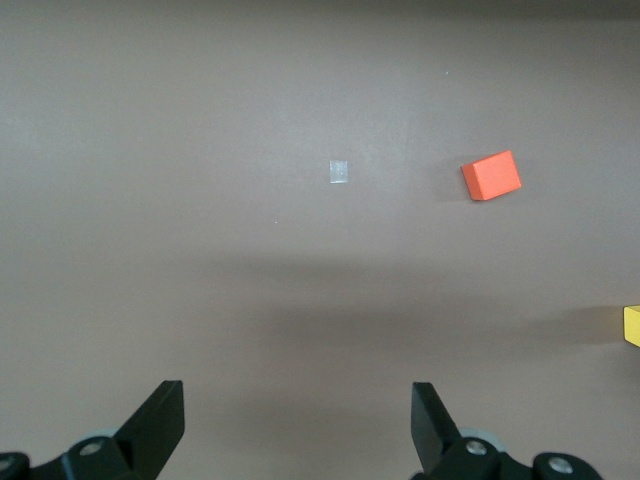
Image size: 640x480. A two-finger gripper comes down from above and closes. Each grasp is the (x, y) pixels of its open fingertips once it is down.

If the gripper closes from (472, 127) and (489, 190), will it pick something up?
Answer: No

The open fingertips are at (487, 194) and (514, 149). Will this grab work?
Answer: No

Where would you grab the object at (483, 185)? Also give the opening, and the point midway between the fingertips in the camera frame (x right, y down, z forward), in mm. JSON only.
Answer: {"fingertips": [[481, 144], [494, 208]], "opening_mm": 86, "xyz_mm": [218, -89, 509]}

